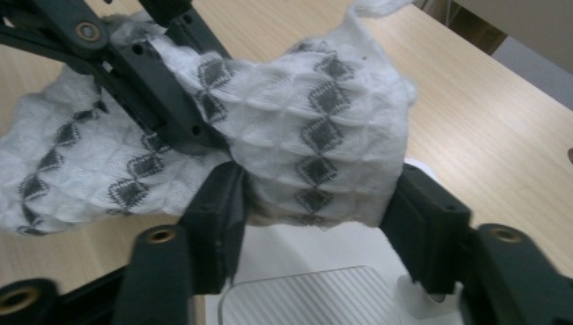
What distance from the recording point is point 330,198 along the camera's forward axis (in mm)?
79

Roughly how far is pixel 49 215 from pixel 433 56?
1.305 feet

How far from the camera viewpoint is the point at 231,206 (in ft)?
0.235

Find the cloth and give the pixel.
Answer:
(318, 115)

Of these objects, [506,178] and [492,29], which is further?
[492,29]

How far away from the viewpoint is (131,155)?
0.342 ft

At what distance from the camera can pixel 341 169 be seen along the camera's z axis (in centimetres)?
7.5

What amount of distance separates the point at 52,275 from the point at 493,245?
0.613ft

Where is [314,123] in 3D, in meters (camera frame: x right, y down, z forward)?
(0.007, -0.009, 0.073)

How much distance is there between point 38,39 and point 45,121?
0.122ft

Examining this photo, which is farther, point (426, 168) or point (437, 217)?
point (426, 168)

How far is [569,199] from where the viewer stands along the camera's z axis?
10.05 inches

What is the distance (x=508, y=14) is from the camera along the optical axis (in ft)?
4.106

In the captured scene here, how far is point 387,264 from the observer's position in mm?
168

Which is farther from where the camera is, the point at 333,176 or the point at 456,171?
the point at 456,171

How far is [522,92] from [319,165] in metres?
0.400

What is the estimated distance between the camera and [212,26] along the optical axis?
0.303 meters

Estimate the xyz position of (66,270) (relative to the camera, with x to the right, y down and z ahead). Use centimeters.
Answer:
(-11.2, 5.5, 14.9)
